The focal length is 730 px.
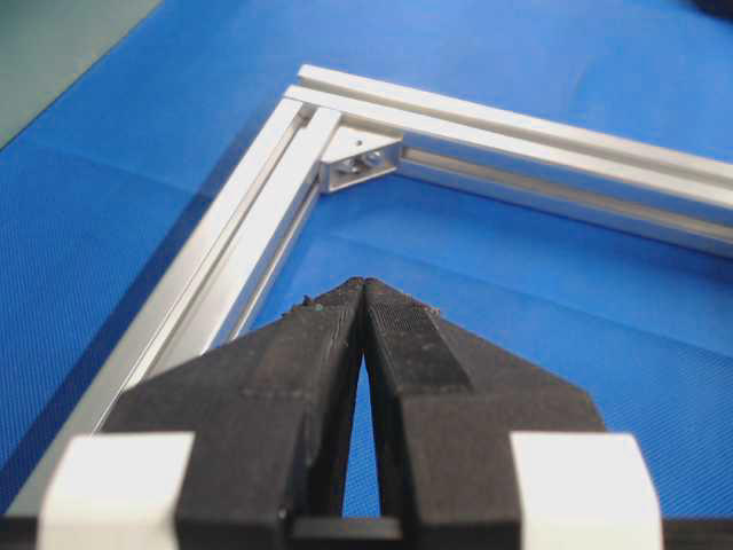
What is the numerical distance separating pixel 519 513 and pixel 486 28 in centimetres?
41.7

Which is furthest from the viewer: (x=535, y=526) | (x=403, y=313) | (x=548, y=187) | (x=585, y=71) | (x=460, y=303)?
(x=585, y=71)

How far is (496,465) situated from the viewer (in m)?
0.066

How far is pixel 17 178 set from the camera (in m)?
0.328

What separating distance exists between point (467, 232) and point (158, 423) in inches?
10.21

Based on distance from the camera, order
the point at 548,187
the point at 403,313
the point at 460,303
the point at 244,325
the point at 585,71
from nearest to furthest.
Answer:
1. the point at 403,313
2. the point at 244,325
3. the point at 460,303
4. the point at 548,187
5. the point at 585,71

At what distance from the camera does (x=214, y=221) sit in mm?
277

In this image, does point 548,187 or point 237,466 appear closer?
point 237,466

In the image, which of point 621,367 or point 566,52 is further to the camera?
point 566,52

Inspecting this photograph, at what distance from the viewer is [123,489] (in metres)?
0.064

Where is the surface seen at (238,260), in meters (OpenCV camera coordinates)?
(-0.042, -0.004, 0.268)

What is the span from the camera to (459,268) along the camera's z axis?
1.002 ft

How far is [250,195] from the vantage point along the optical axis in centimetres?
29.4

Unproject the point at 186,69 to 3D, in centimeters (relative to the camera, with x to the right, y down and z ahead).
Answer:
(-9.0, -10.8, 39.1)

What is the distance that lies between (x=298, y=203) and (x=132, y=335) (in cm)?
9.4

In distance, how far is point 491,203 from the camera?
334mm

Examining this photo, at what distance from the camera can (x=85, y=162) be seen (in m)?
0.337

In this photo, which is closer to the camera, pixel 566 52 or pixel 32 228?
pixel 32 228

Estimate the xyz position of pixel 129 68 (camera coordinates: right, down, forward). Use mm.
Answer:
(-120, -108, 389)

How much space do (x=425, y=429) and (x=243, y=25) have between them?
0.393m

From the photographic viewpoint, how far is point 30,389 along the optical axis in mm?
256

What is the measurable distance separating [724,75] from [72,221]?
363 millimetres
